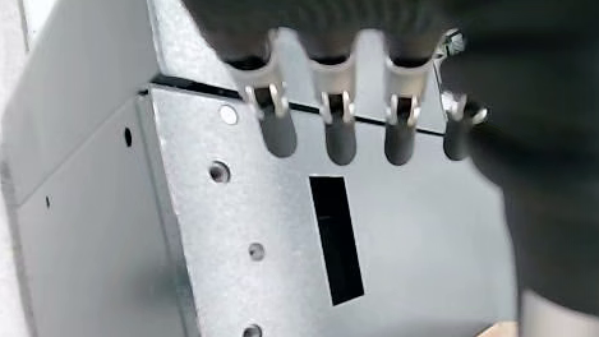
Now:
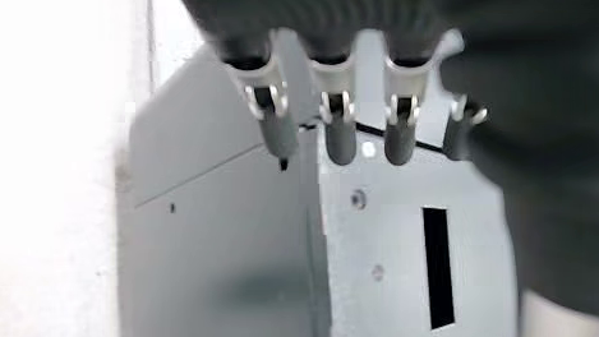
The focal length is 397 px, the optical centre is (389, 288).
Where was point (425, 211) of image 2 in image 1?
[314, 180]
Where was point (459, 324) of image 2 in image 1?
[368, 296]
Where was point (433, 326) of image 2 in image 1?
[335, 301]
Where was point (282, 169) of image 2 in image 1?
[128, 145]
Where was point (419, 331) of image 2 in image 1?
[318, 308]
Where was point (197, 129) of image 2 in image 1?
[54, 110]
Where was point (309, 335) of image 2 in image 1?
[179, 327]
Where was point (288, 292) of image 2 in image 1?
[154, 283]
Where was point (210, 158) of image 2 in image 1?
[68, 142]
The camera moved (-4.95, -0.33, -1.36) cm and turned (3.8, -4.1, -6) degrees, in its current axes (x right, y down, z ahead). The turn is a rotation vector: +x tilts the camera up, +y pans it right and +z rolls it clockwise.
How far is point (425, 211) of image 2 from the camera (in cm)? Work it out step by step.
In image 1: (314, 180)
Lens distortion: small
With the camera's turn undone = (314, 180) rotated by (-3.8, 4.1, 6) degrees = (354, 203)
Disparity in x = 354 - 425 = -71 px
Pixels from centre = 354 - 389 = -35 px
Depth = (focal length * move right - pixels from centre * move ahead) / disparity = (397 * (-4.95) - (-35) * (-1.36)) / (-71) = (-1965.15 - 47.6) / (-71) = -2012.75 / (-71) = 28.3 cm
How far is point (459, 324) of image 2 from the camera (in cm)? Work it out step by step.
In image 1: (368, 296)
Lens distortion: small
With the camera's turn undone = (368, 296) rotated by (-3.8, 4.1, 6) degrees = (394, 322)
Disparity in x = 394 - 459 = -65 px
Pixels from centre = 394 - 389 = 5 px
Depth = (focal length * move right - pixels from centre * move ahead) / disparity = (397 * (-4.95) - 5 * (-1.36)) / (-65) = (-1965.15 - (-6.8)) / (-65) = -1958.35 / (-65) = 30.1 cm
